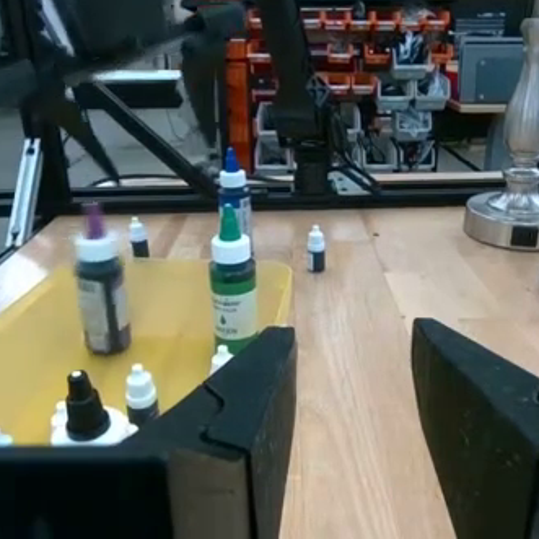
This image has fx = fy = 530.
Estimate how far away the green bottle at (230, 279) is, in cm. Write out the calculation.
True size ≈ 3.1 cm
Endpoints: (210, 281), (254, 278)
Size in the image = √((254 - 210)² + (281 - 278)²) = 44 px
Depth = focal length × true size / size in the image = 530 × 3.1 / 44 = 37.3 cm
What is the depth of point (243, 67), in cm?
240.6
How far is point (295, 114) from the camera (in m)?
0.661
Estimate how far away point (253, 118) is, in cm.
248.6
